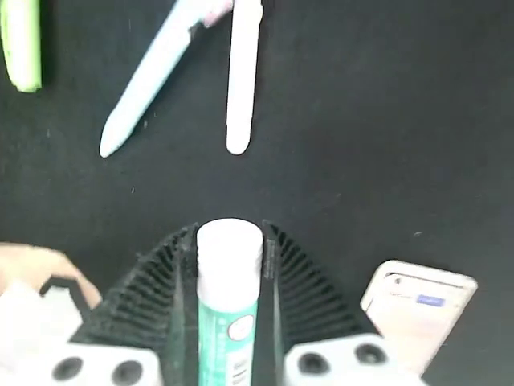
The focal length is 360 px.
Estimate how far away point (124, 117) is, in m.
0.17
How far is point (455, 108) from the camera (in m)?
0.21
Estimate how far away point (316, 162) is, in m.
0.21
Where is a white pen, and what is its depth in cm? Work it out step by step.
Pixel: (246, 16)
Edges: (229, 76), (254, 78)
Size in the image = sqrt((254 - 229)**2 + (78 - 76)**2) = 25 px
Real size ~ 1.3 cm
Depth = focal length * real size / size in the image = 360 * 1.3 / 25 = 18.7 cm
